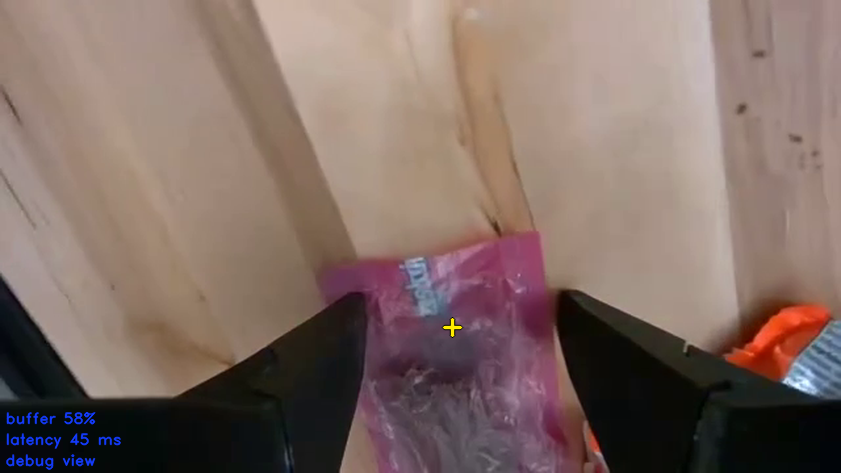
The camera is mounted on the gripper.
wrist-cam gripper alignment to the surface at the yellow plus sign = 5 mm left / 3 mm down
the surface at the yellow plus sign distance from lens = 106 mm
